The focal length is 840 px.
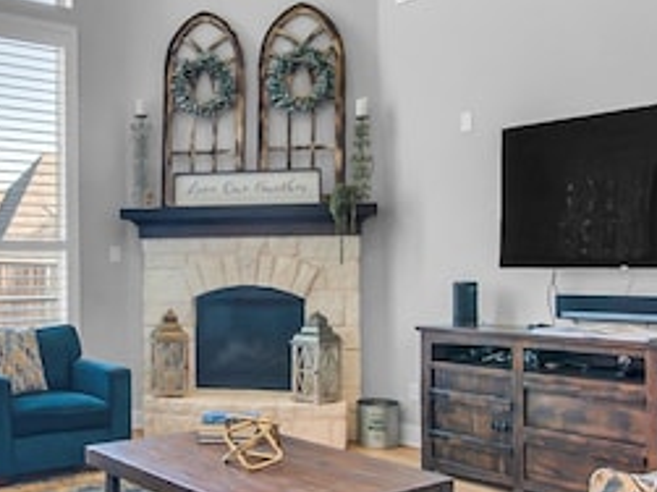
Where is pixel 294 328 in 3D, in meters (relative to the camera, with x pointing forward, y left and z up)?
(5.55, 0.24, -0.55)

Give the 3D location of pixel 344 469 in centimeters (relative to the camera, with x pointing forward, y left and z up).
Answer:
(285, -4, -76)

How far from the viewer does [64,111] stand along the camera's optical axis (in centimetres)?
539

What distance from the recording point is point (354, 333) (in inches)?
211

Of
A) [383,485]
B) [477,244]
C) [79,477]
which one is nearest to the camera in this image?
[383,485]

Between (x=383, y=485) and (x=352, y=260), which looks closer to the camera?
(x=383, y=485)

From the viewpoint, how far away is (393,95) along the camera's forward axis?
536 cm

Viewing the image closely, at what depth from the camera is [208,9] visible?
18.5 ft

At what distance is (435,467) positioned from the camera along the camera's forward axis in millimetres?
4604

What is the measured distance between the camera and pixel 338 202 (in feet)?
16.9

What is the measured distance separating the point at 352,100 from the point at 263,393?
198 centimetres

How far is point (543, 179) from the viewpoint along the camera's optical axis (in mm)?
4513

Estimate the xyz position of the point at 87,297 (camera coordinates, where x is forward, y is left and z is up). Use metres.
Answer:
(5.43, 1.62, -0.34)

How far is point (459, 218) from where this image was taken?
5.01 metres

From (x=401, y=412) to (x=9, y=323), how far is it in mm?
2540

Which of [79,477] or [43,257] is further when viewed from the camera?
[43,257]

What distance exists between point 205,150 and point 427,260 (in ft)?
5.40

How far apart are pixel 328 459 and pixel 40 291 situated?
2.99 meters

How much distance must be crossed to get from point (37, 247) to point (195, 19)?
6.11 feet

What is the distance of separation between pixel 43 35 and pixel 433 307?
3.03 meters

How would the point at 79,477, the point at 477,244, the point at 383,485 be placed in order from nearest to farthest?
the point at 383,485
the point at 79,477
the point at 477,244

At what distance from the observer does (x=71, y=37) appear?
17.8 ft

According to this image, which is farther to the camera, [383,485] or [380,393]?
[380,393]
